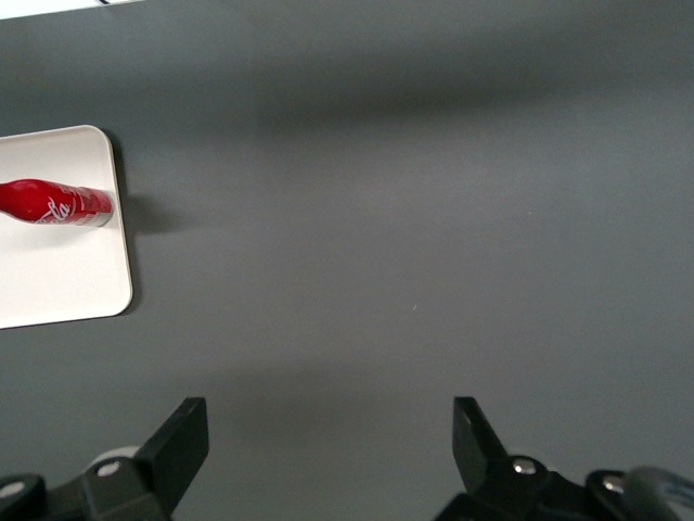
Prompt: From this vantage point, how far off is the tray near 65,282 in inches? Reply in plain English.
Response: 23.0 inches or so.

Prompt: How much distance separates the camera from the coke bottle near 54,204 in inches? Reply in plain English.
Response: The camera is 18.4 inches from the coke bottle near 54,204.

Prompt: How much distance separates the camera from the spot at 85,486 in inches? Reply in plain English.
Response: It's about 3.6 inches away.

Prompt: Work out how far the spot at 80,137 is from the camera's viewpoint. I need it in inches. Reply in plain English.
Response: About 22.6 inches from the camera.

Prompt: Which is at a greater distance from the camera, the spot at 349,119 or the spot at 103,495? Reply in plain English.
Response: I'd go with the spot at 349,119.

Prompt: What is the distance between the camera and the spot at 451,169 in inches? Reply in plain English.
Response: Roughly 21.6 inches from the viewpoint.

